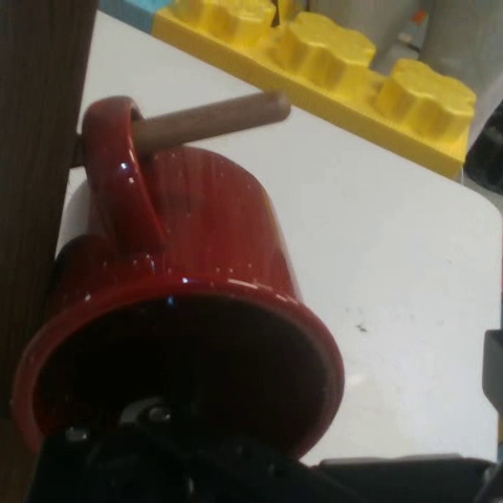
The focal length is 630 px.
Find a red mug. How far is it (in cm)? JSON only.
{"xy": [155, 337], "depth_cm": 23.8}
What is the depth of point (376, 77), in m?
0.916
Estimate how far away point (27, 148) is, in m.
0.165
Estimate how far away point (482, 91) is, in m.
0.962
